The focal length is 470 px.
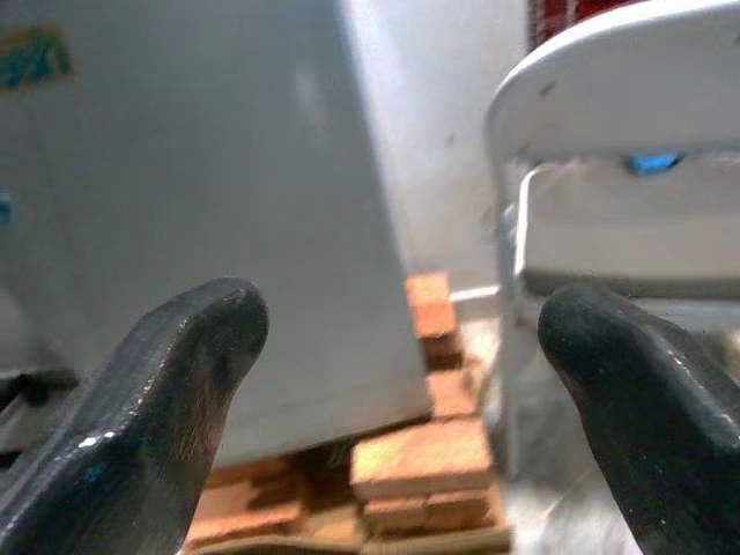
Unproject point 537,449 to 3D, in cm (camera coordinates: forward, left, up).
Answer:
(87.4, -30.5, -32.6)

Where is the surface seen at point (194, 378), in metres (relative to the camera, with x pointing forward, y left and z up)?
(0.070, 0.027, -0.016)

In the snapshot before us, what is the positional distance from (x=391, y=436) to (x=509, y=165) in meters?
0.460

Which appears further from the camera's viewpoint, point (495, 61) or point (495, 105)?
point (495, 61)

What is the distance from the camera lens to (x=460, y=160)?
36.63 inches

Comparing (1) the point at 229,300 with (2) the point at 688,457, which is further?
(1) the point at 229,300

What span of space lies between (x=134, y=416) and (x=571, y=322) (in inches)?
2.97

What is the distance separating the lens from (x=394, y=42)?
0.823m

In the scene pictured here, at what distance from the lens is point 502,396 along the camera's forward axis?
78.8 cm

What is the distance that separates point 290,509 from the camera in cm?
83.2

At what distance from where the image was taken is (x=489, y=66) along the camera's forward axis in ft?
2.771

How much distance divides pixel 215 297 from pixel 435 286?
0.937 m

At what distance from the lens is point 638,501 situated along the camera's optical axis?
0.073 meters

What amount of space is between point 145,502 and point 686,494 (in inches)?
2.83

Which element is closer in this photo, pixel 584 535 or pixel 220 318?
pixel 220 318

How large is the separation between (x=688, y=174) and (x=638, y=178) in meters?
0.082

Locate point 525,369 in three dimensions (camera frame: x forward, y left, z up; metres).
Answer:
(1.011, -0.327, -0.204)

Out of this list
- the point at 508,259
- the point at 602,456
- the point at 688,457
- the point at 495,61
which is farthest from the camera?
the point at 495,61

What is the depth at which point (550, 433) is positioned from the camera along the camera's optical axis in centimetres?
89.0

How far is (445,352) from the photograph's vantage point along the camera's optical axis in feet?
3.003

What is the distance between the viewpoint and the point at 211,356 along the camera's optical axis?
3.03 inches

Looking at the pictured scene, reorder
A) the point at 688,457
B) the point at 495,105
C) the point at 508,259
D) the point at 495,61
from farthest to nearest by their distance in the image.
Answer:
1. the point at 495,61
2. the point at 508,259
3. the point at 495,105
4. the point at 688,457

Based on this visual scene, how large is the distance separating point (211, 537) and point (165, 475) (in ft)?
3.032
